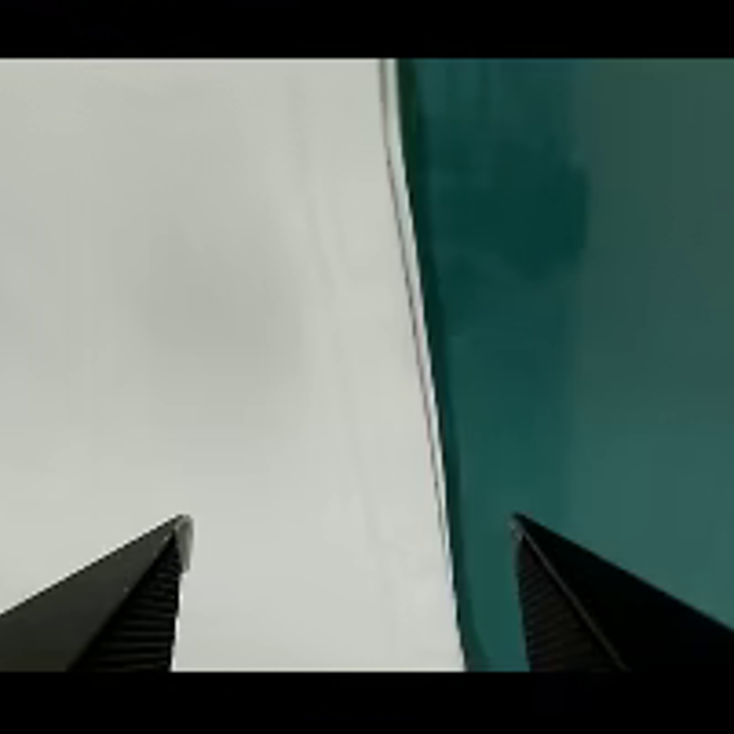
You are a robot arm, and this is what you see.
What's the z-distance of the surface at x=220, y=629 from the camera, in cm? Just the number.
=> 29.4
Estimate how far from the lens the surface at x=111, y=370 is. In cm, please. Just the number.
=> 25.3
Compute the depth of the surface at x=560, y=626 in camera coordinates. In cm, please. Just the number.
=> 14.9
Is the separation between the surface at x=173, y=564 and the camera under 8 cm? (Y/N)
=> N
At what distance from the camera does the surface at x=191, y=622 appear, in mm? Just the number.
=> 293
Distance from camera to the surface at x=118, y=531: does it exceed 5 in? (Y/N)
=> Y
